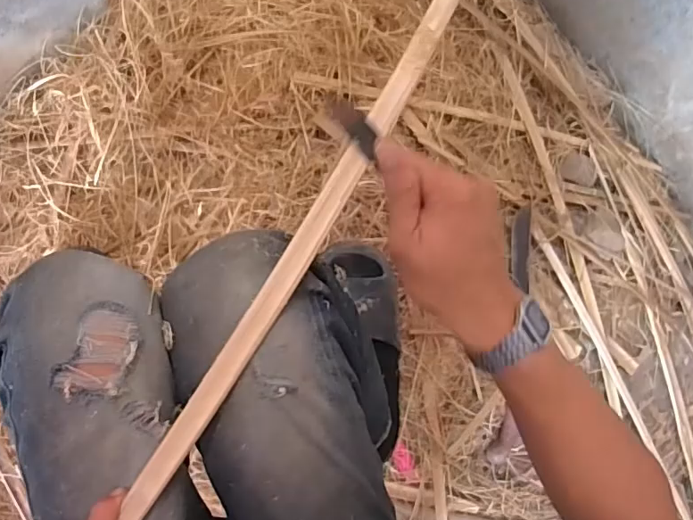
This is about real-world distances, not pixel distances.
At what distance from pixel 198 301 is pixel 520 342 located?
0.683 ft

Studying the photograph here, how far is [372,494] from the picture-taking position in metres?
0.381

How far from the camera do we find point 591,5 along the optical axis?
0.866 meters

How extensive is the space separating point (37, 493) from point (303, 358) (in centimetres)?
20.5

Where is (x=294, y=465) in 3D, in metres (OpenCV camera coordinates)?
(-0.030, 0.134, 0.342)

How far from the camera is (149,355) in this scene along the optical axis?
32.4 cm

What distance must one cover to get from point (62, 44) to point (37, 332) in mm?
618

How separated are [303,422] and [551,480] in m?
0.186

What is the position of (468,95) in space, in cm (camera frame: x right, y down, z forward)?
(21.3, -26.9, 88.5)

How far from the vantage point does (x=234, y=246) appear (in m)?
0.357

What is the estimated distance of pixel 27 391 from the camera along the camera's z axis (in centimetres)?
29.1

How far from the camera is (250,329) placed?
1.062 ft

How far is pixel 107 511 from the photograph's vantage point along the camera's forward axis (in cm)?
29.6

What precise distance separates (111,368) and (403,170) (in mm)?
213

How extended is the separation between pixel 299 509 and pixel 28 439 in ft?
0.608

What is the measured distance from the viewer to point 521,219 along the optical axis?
0.849 m

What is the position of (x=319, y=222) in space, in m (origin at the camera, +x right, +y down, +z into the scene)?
(-0.017, -0.023, 0.338)

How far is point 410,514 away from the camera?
79.2cm
